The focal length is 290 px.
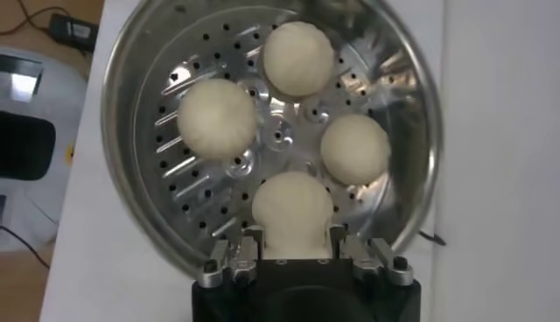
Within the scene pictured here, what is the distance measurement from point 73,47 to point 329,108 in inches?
45.07

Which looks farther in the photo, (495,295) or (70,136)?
(70,136)

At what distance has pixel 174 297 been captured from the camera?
0.401m

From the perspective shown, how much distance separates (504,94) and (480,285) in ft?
1.224

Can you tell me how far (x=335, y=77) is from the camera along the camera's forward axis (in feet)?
1.105

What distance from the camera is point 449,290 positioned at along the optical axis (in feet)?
1.685

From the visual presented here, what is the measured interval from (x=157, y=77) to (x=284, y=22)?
152 millimetres

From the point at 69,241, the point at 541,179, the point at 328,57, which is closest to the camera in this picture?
the point at 328,57

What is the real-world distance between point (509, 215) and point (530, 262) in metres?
0.100

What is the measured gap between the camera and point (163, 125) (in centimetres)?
28.2

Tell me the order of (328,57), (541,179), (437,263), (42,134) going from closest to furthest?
(328,57) < (437,263) < (541,179) < (42,134)

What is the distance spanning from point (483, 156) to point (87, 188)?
0.687 m

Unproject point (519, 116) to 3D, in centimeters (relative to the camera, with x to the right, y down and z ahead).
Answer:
(48.4, -10.1, 58.2)

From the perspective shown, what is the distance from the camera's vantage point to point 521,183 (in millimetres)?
581

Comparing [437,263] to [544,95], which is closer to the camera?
[437,263]

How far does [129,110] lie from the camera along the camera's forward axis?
0.257m

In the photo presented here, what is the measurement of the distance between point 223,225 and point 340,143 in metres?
0.141

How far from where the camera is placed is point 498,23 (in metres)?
0.546

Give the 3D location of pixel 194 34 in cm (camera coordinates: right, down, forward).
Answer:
(-9.0, -13.5, 29.5)

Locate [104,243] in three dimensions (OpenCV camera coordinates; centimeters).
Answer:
(-24.0, 10.4, 38.6)

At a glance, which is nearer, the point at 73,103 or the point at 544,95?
the point at 544,95

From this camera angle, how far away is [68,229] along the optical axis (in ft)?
1.238

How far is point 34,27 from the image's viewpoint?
1016 mm
